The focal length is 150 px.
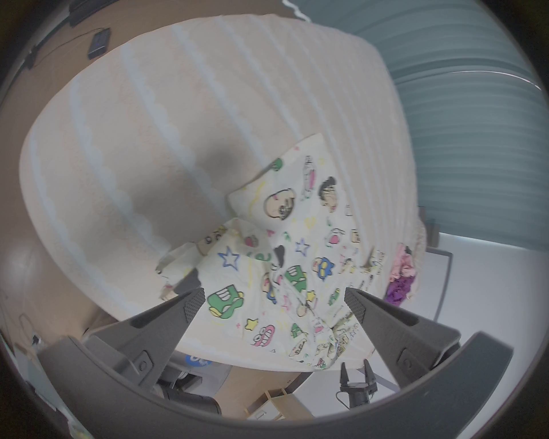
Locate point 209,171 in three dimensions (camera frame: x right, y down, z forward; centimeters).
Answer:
(-6.9, -5.1, 14.7)

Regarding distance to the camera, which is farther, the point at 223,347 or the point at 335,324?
the point at 335,324

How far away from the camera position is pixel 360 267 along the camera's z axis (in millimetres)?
362

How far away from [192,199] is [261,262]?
0.11 meters

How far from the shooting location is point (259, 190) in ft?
0.58

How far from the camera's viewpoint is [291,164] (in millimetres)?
202

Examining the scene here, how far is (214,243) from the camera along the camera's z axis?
0.15 m

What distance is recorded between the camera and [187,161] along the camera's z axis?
0.436 feet

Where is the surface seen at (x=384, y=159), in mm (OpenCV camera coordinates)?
(370, -203, 406)

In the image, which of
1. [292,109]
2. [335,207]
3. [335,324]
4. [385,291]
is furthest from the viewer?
[385,291]

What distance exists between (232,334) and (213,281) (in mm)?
97

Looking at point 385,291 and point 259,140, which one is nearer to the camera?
point 259,140

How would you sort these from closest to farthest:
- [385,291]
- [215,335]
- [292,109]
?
[215,335] → [292,109] → [385,291]

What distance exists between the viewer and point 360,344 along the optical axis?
1.993ft

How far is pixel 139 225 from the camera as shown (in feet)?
0.37

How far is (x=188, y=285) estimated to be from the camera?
0.12 m

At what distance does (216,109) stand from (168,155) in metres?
0.08

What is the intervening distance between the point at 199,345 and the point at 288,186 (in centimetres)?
25.1

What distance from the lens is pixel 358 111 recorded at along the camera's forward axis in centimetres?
30.0

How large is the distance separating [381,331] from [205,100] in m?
0.24

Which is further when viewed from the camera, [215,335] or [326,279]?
[326,279]

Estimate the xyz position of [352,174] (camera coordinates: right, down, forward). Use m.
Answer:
(0.173, -0.099, 0.295)

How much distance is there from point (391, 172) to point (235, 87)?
576 millimetres
